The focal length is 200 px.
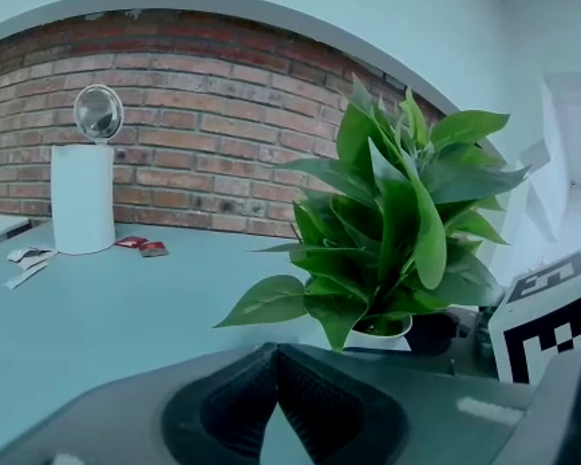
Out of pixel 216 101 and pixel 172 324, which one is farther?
pixel 216 101

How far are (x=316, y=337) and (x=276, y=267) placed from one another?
20.7cm

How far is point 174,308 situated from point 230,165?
1.464 ft

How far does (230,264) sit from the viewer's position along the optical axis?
401 mm

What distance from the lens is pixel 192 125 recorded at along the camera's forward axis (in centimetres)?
49.8

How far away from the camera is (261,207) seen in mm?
628

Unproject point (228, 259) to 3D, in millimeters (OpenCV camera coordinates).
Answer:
(-136, 58, 426)

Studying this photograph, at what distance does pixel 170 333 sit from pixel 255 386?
0.178 m

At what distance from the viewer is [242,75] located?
0.502 metres

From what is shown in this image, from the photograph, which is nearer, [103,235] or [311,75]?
[103,235]

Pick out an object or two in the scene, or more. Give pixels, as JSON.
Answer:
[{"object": "plant", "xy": [396, 229]}]

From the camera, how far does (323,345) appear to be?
9.22 inches

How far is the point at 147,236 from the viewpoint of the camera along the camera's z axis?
44.5 centimetres

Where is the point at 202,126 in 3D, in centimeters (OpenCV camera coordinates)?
(-24.1, -30.3, 50.9)

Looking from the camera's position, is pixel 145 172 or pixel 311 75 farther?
pixel 311 75

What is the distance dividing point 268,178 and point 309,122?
0.732 feet

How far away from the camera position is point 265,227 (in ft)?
2.132

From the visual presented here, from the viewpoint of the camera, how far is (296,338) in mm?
238
